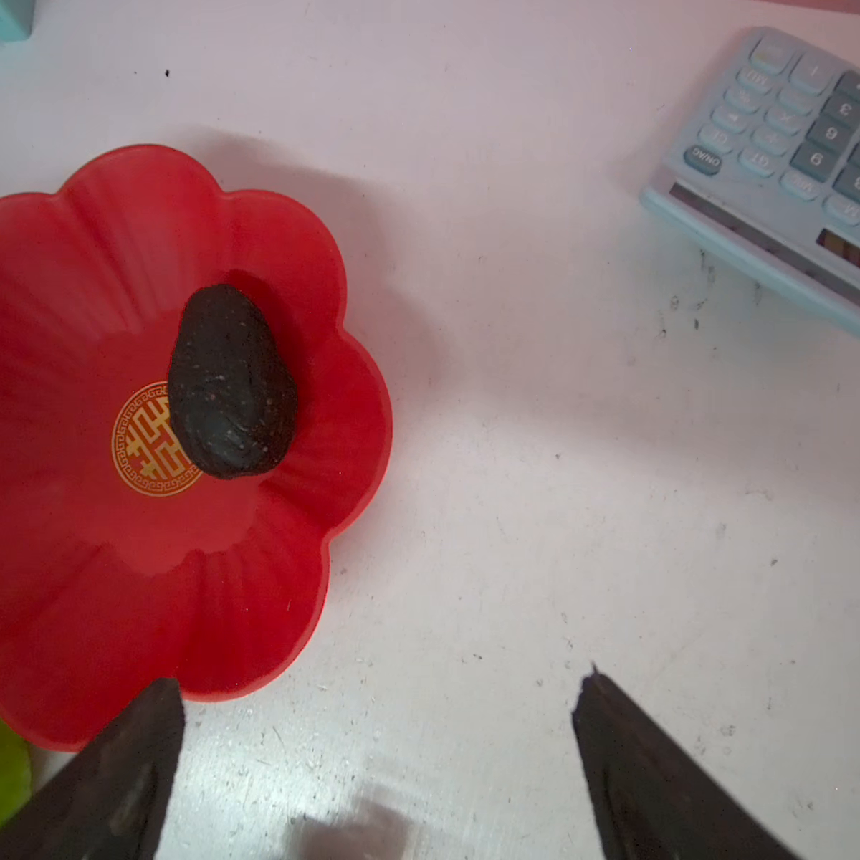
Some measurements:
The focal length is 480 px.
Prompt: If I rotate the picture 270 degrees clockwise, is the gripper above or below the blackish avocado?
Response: Above.

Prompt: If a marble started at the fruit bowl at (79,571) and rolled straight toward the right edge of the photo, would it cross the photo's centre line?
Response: Yes.

